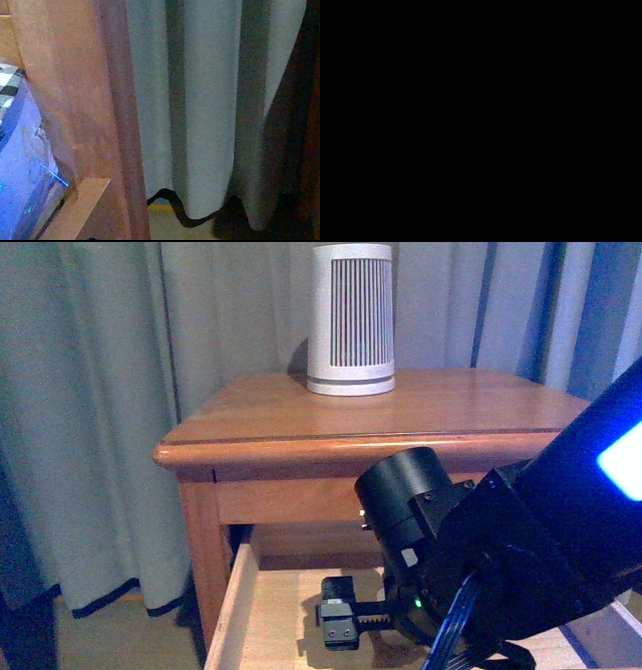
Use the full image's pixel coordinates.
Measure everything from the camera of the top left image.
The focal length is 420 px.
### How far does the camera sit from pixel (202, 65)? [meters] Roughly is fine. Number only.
0.72

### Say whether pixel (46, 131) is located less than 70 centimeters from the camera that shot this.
yes

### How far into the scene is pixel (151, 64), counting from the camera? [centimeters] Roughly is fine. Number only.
75

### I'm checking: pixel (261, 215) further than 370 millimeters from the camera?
yes

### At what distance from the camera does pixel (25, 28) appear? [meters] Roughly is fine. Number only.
0.28

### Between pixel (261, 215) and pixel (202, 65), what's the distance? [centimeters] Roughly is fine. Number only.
34

